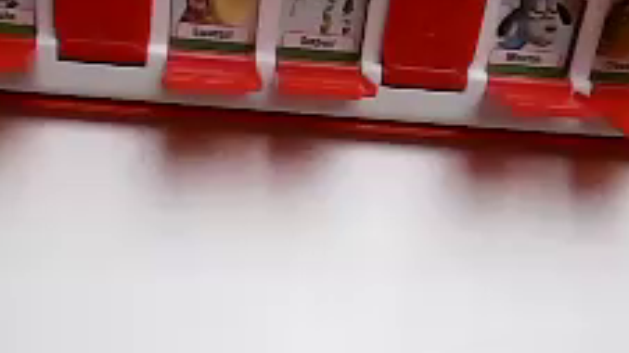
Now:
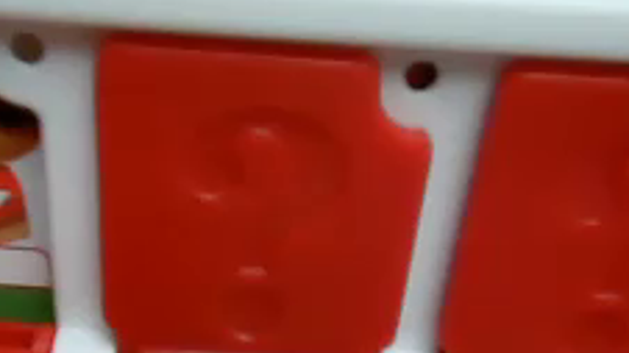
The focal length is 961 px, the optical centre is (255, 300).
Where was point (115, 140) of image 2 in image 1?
out of view
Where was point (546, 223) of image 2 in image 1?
out of view
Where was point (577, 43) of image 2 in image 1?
out of view
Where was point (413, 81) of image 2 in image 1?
out of view
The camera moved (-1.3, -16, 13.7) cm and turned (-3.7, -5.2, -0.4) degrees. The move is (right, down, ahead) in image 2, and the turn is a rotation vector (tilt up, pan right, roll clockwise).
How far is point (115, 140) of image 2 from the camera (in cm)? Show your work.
Same point in image 1: out of view, so can't triangulate
Depth ≈ 7.9 cm
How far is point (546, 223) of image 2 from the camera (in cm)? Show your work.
Same point in image 1: out of view, so can't triangulate
Depth ≈ 8.1 cm
